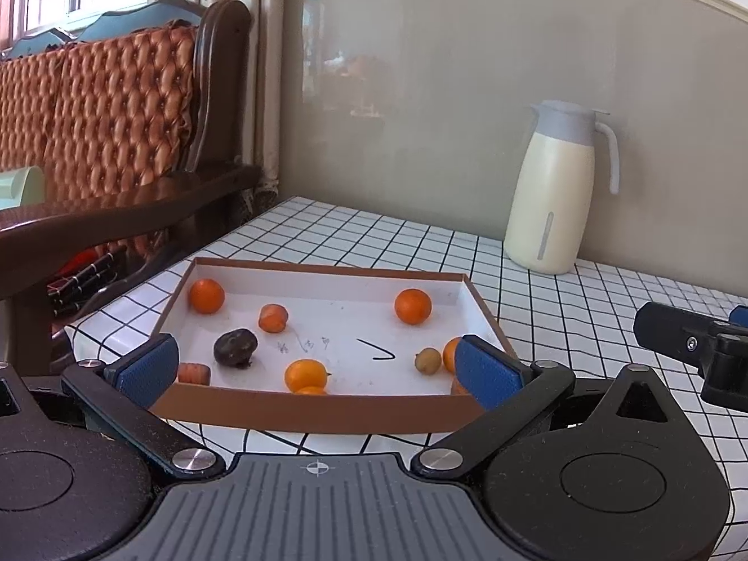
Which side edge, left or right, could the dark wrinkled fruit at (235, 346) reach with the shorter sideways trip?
left
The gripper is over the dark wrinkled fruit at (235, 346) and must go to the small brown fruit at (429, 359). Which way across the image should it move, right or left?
right
